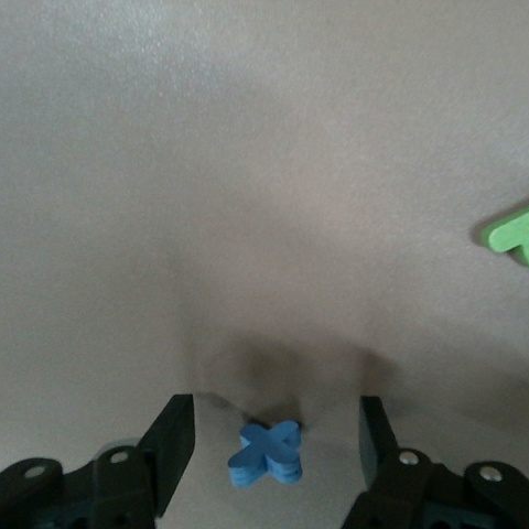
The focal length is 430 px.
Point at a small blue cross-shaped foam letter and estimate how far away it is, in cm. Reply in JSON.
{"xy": [268, 453], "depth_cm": 14.4}
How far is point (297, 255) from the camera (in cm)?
14.7
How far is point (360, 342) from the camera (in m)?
0.152
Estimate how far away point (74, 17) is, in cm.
13.3
